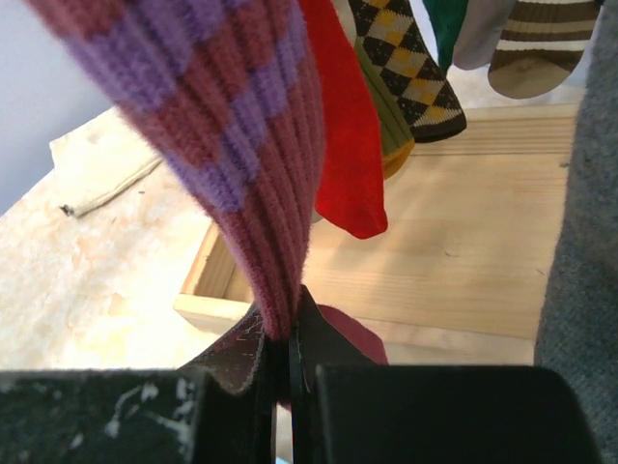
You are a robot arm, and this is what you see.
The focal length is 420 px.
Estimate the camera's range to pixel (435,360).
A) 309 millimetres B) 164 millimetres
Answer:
A)
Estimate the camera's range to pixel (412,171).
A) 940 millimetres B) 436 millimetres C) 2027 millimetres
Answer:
B)
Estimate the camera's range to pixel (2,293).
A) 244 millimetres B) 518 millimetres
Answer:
B)
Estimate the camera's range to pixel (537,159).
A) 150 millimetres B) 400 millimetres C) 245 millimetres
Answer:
B)
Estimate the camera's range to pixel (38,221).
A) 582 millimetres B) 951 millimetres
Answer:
A)
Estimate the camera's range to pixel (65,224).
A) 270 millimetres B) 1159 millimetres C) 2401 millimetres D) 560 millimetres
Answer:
D)
